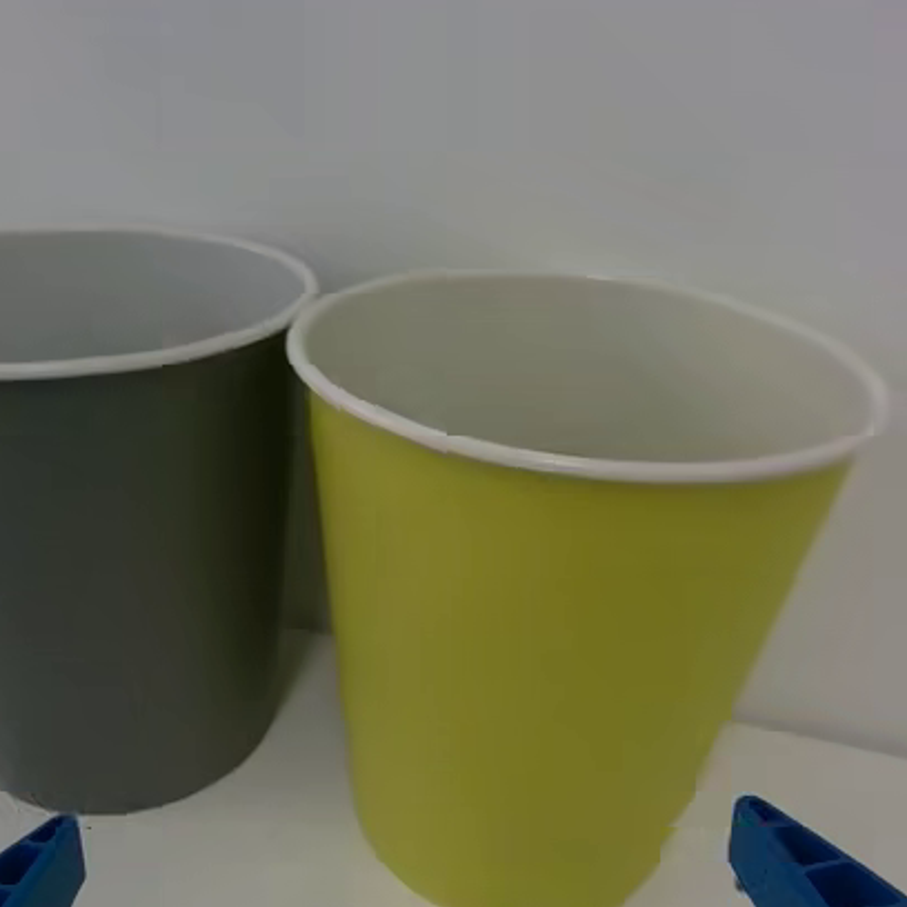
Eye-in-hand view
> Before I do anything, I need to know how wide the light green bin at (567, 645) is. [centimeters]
17.2 cm, roughly.
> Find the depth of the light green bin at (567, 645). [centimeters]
27.2 cm, roughly.
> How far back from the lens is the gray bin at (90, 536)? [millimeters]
It's about 316 mm away.
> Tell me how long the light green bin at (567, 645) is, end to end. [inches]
It's 10.7 in long.
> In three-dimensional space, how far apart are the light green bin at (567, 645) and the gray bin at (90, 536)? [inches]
I get 6.9 in.
